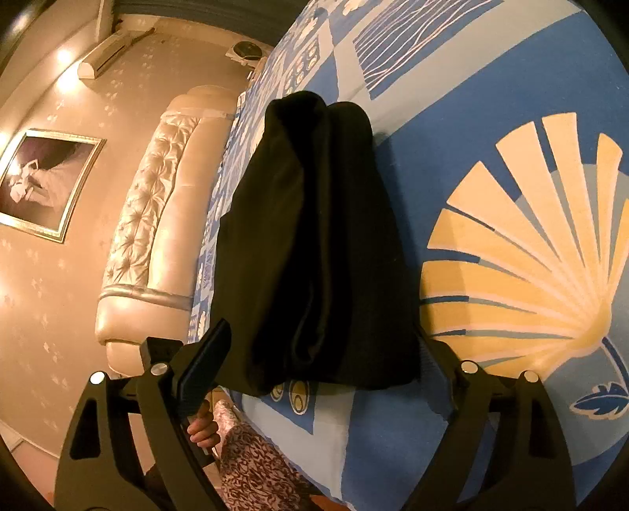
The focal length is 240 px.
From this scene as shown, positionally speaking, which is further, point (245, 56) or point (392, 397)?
point (245, 56)

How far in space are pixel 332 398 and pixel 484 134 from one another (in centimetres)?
17.6

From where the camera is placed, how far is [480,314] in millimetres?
77

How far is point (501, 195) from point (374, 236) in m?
0.061

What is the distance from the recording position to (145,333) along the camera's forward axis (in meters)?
0.919

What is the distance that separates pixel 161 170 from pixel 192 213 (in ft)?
1.331

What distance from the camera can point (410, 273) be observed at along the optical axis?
0.372 feet

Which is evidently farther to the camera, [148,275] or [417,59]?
[148,275]

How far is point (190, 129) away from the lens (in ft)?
4.346

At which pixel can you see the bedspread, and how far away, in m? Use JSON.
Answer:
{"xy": [491, 117], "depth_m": 0.078}

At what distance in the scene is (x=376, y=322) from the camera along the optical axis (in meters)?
0.095

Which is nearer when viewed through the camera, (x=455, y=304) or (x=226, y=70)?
(x=455, y=304)

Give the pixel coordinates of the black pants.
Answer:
(314, 244)

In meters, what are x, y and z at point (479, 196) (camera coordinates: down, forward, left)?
(-0.025, 0.085, -0.071)

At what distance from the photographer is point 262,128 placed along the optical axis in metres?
0.548

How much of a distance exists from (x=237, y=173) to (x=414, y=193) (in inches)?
27.48

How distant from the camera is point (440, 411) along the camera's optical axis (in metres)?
0.061

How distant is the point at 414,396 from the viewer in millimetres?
91

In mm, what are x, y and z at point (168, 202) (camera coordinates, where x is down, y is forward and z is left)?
(-284, 1154, 821)
